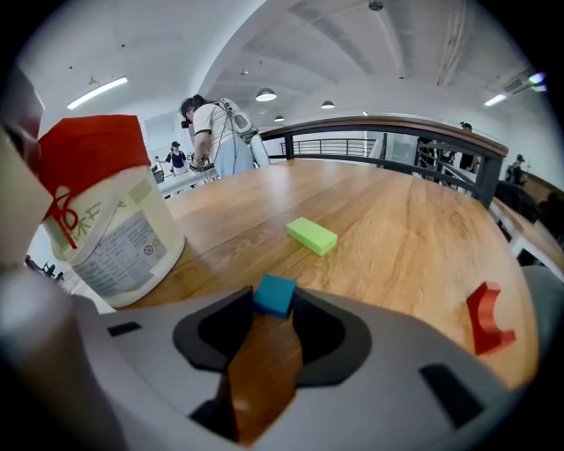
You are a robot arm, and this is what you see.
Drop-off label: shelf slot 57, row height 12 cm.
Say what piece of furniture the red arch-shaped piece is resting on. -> The red arch-shaped piece is on a wooden table.
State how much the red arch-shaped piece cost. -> Can't tell from the photo.
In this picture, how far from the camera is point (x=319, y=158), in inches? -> Estimated at 33.4 inches.
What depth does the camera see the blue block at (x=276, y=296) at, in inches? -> Looks like 3.9 inches.
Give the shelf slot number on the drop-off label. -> The shelf slot number is 57.
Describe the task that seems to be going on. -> A gripper seems to be picking up or placing a small blue block on a table.
